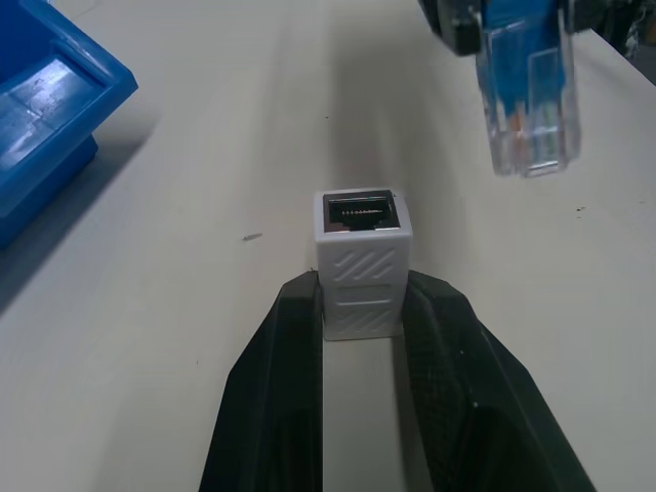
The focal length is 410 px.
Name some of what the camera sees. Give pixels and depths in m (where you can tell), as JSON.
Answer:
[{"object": "clear plug", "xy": [525, 97]}, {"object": "white coupler", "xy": [359, 261], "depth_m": 0.087}]

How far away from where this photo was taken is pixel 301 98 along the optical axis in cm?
19.2

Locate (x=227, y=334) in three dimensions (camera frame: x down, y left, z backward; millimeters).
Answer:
(23, 27, -107)

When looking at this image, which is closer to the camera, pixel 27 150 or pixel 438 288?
pixel 438 288

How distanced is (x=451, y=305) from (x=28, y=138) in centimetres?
12.6

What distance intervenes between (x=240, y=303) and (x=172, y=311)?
20 millimetres

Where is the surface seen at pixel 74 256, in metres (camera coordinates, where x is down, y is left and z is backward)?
(0.003, 0.086, -0.136)

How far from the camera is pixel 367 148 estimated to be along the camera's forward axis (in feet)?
0.535

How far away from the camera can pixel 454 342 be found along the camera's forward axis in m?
0.068

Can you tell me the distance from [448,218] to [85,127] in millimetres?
122

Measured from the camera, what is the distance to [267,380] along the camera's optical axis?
2.55 inches

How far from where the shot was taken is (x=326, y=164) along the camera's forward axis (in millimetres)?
158

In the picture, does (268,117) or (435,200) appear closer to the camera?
(435,200)

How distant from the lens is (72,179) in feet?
0.537

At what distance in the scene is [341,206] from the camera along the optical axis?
9.3 centimetres

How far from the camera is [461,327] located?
0.071 metres

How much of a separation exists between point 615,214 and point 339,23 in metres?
0.198

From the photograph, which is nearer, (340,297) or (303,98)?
(340,297)
